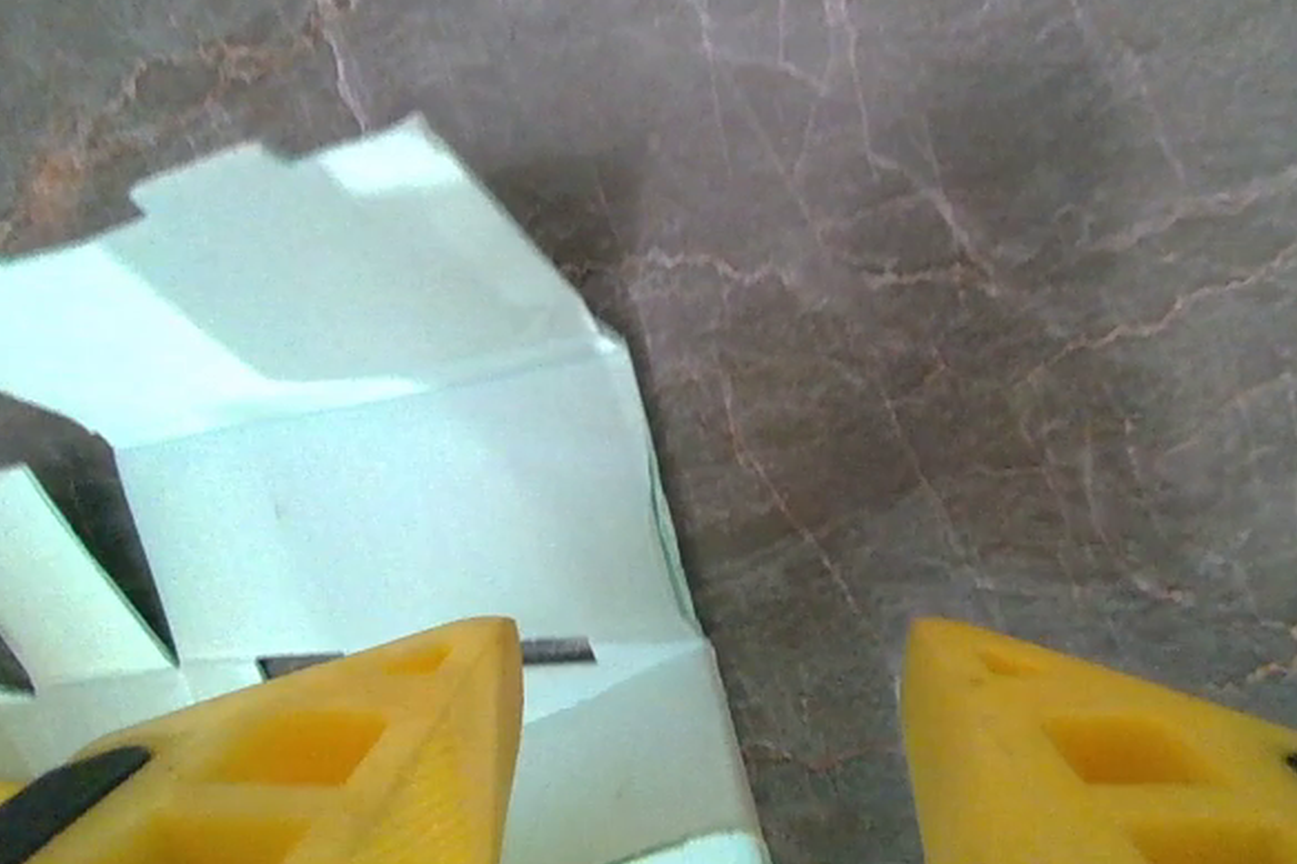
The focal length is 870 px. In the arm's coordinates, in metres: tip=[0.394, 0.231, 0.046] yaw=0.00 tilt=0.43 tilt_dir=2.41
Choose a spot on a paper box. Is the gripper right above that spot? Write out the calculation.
Paper box: pixel (374, 425)
Spot straight below the gripper: (775, 558)
Error right in the picture ≈ -0.060 m
Error up in the picture ≈ 0.015 m
Picture right, in the arm's axes = (cos(yaw), sin(yaw)) = (cos(0.00), sin(0.00)) = (1.000, 0.000)
Picture up, in the arm's axes = (-sin(yaw), cos(yaw)) = (0.000, 1.000)
Move = error right × picture right + error up × picture up = -0.060 × (1.000, 0.000) + 0.015 × (0.000, 1.000) = (-0.060, 0.015) m
Goal = tip + move = (0.394, 0.231) + (-0.060, 0.015) = (0.334, 0.246) m
Length of the move = √((-0.060)² + 0.015²) = 0.062 m
Lined up (within 0.02 m)? 0.062 ≥ 0.02, so no
